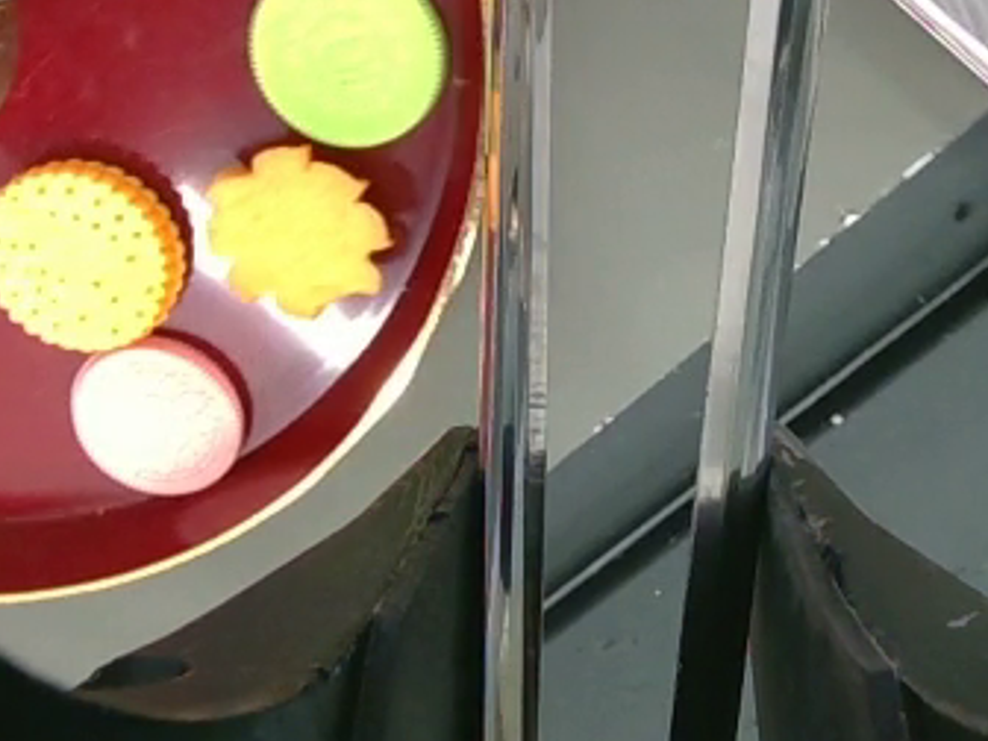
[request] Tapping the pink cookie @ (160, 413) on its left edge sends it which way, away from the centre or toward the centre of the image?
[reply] Toward the centre.
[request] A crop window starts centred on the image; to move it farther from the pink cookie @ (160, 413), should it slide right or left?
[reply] Right.
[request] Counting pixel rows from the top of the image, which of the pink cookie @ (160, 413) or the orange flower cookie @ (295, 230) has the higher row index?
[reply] The pink cookie.
